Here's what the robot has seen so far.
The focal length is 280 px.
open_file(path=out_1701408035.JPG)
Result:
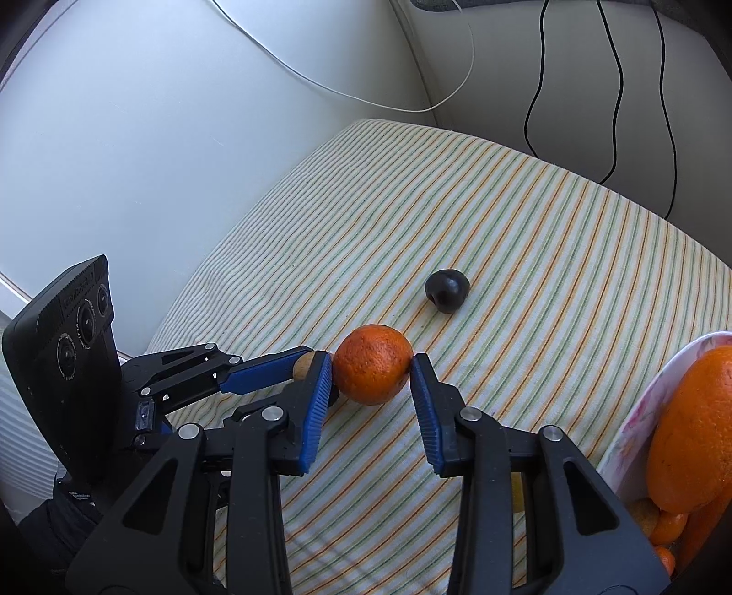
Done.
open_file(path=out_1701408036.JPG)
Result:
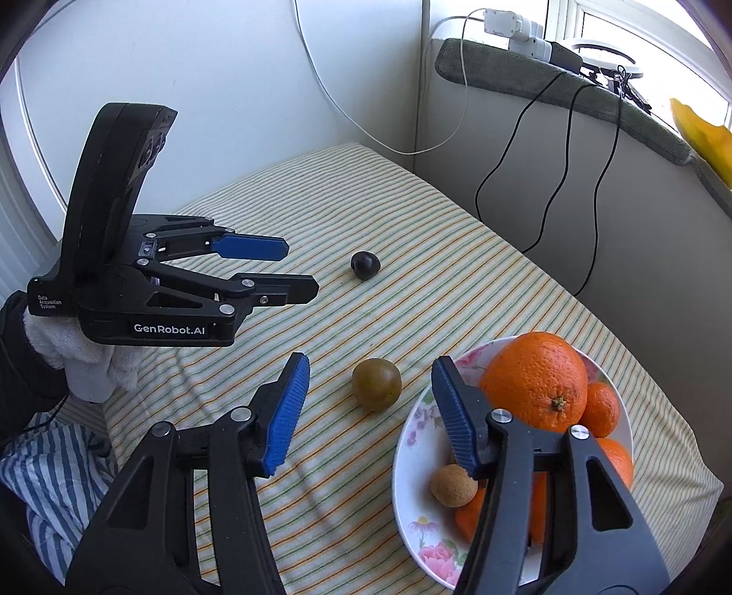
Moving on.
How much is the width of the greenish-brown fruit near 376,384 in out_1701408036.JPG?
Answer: Around 0.031 meters, I'd say.
